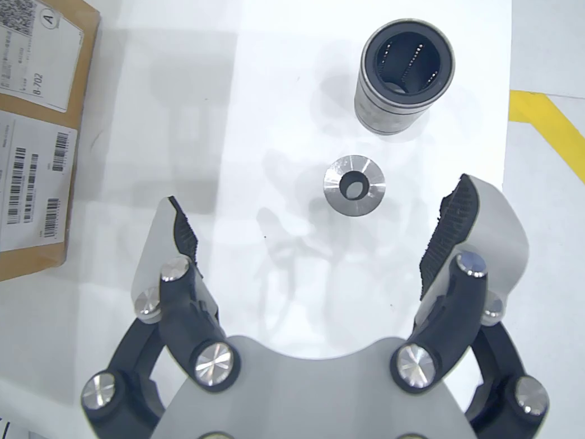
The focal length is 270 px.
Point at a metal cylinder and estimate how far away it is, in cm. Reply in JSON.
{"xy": [407, 59], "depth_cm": 17.2}
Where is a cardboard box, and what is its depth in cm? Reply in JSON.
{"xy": [36, 31], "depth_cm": 18.0}
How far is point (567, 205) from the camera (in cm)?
74.7
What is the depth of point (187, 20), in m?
0.23
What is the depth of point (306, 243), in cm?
21.5
